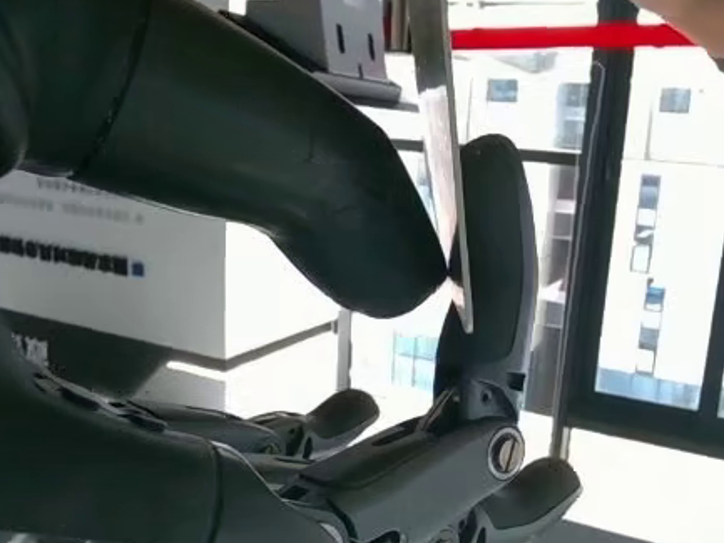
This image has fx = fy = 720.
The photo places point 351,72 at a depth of 132cm.
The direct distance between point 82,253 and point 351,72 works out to 247cm.
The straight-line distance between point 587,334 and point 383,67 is 253cm.
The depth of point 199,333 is 323cm.
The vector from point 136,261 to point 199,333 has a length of 44cm.
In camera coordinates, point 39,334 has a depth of 356cm.
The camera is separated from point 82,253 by 344cm.
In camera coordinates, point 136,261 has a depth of 333cm.
